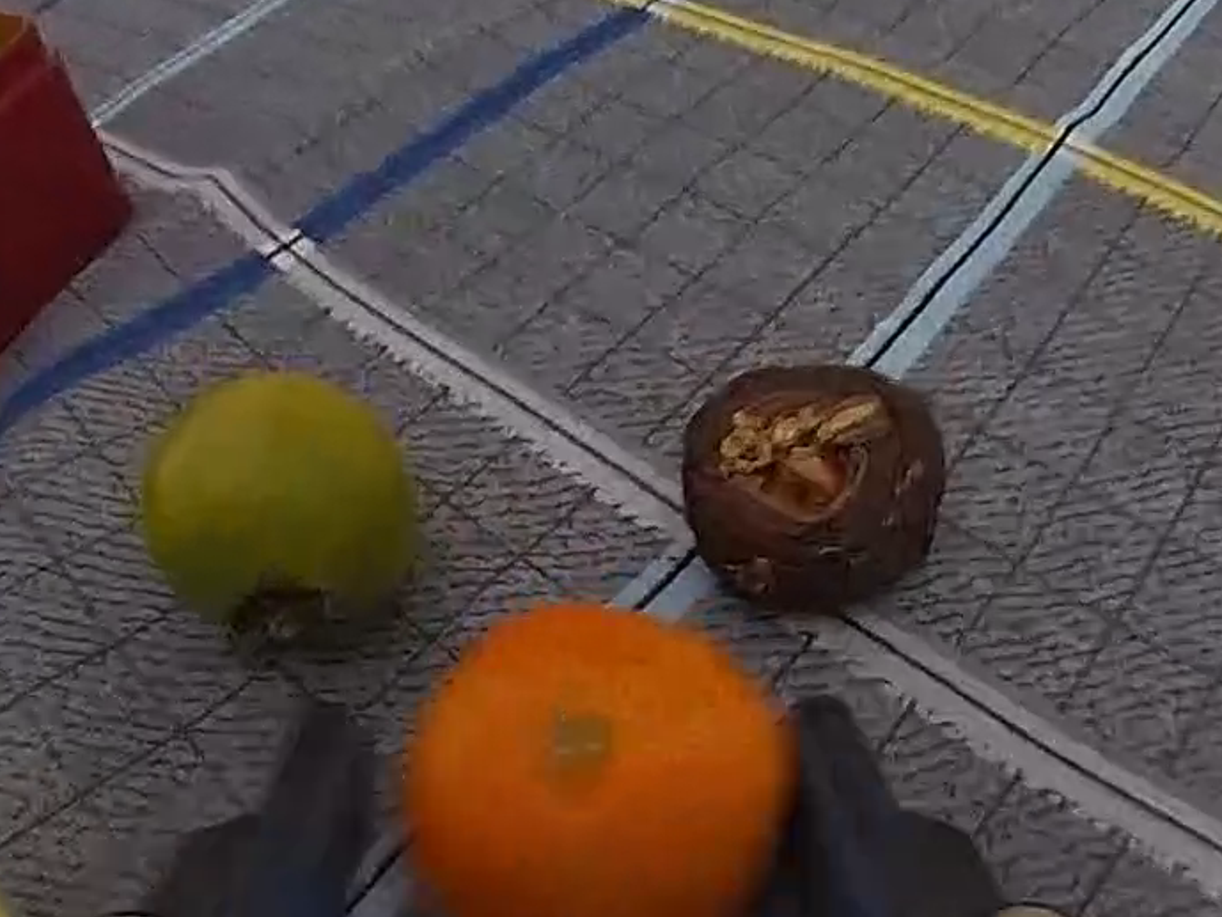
Which way, up or down in the image, would the checked cloth near (1194,242) have to slide to end up at the green fruit near (275,497)?
down
With the orange near (596,786) as the reference, is the checked cloth near (1194,242) to its left or right in the image?
right
Going by the photo, to move the green fruit near (275,497) to where the orange near (596,786) is, would you go right or left?
right
For moving the orange near (596,786) to the checked cloth near (1194,242), state the direction in the image: up or down.
up
To reach the orange near (596,786), which is stationary, would the checked cloth near (1194,242) move closer to the camera or farther from the camera?
closer
